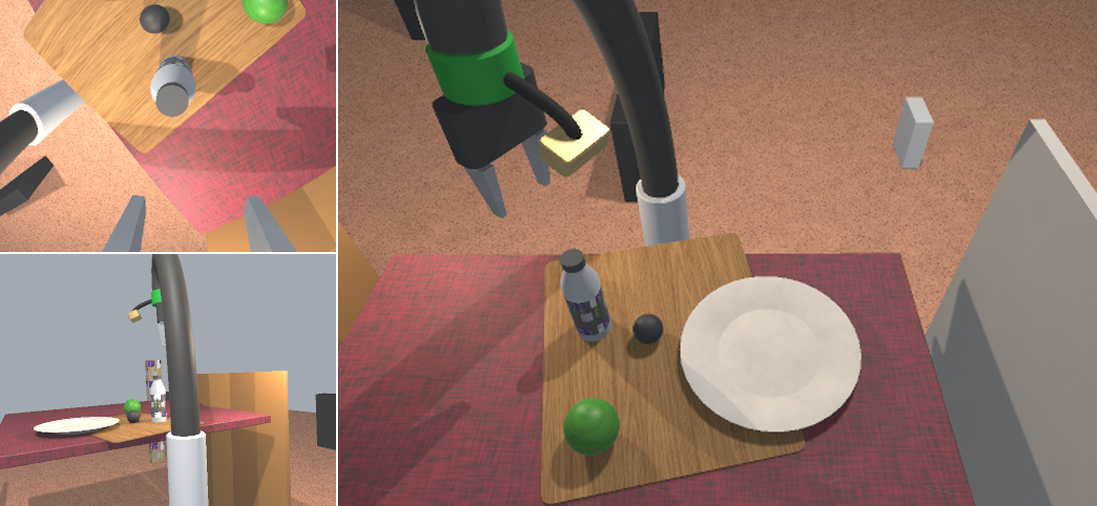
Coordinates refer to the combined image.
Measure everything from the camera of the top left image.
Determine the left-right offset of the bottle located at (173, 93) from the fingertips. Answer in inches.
Left by 0.7 in
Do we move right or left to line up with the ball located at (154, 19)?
Left
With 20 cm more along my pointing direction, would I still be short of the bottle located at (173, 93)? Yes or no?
No
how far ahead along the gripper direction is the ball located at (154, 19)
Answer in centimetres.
20.5 cm
